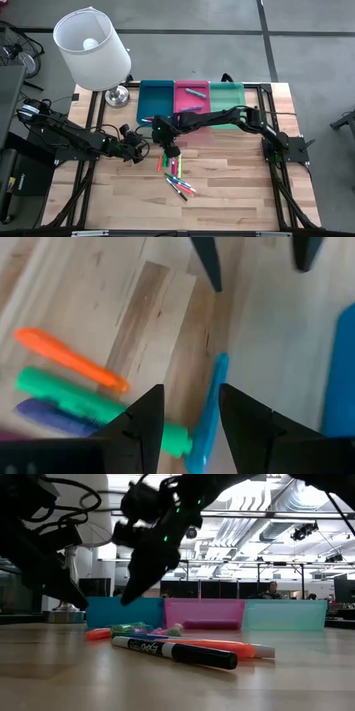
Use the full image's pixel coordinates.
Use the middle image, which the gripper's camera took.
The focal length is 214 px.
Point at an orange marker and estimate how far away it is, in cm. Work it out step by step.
Location: (67, 357)
Edges: (17, 330), (127, 387)
Apparent span = √((127 - 17)² + (387 - 330)²) = 124 px
Actual span ≈ 9.3 cm
Depth = focal length × actual span / apparent span = 214 × 9.3 / 124 = 16.1 cm
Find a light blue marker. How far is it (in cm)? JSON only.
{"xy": [208, 409], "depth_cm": 15.0}
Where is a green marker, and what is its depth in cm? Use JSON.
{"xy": [94, 406], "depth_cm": 13.7}
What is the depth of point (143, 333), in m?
0.163
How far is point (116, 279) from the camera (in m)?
0.169
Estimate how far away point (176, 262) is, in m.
0.175
